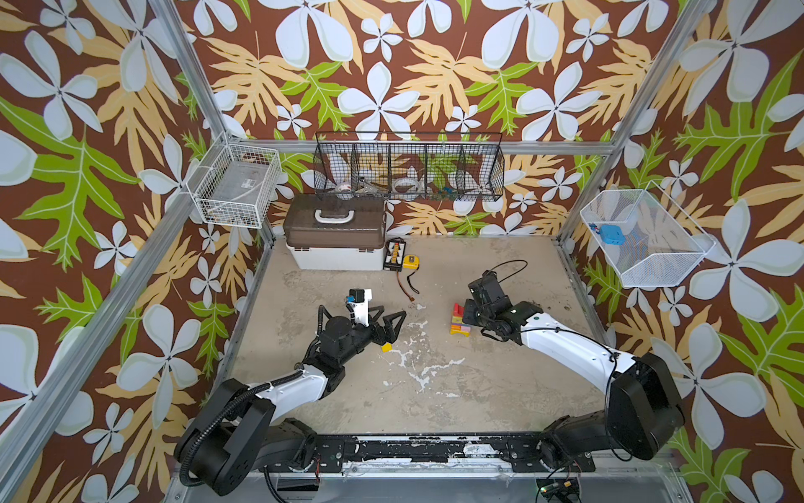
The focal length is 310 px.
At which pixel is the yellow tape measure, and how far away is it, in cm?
(411, 261), 112.7 cm
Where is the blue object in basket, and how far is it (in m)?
(611, 234), 0.871 m
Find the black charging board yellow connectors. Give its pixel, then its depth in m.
(395, 247), 1.173 m
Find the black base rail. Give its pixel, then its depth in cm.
(403, 453), 76.4 cm
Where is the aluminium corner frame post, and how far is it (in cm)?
(635, 123), 87.5 cm
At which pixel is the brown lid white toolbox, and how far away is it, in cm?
(328, 233), 97.3 cm
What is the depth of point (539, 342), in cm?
56.9
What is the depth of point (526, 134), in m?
0.936
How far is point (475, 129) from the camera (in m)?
0.919
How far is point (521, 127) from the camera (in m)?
0.918
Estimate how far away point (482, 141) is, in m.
0.947
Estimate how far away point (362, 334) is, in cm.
73.3
